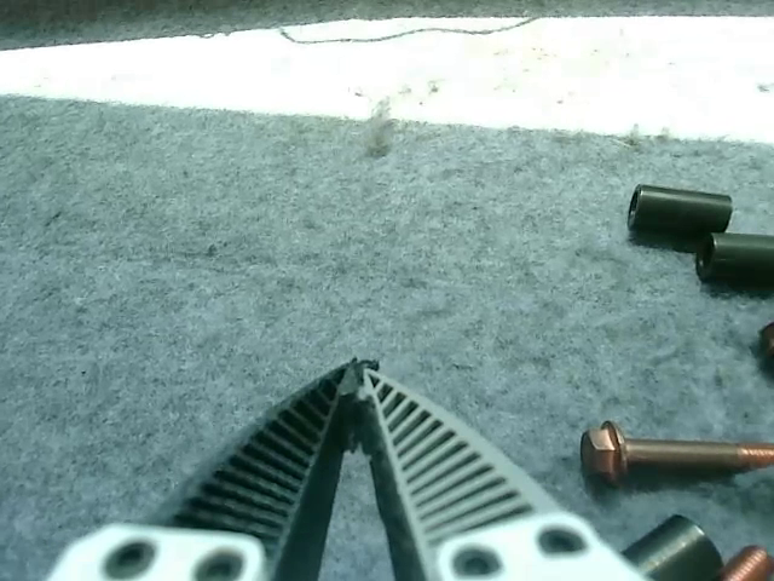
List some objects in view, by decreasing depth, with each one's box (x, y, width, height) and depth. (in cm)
black cylindrical tube: [628, 184, 105, 53], 21.5 cm
black cylindrical tube: [695, 234, 79, 50], 20.3 cm
copper hex bolt: [761, 322, 13, 37], 19.1 cm
copper hex bolt: [580, 421, 194, 63], 17.2 cm
black cylindrical tube: [623, 516, 100, 65], 15.5 cm

